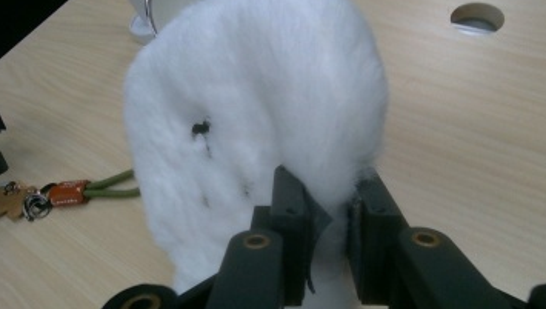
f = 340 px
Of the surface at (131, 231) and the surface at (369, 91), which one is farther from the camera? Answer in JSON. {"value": "surface at (131, 231)"}
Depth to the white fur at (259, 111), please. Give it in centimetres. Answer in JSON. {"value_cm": 10.5}
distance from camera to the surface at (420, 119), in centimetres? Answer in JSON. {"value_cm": 28.8}
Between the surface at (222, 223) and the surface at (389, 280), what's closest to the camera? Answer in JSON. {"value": "surface at (389, 280)"}
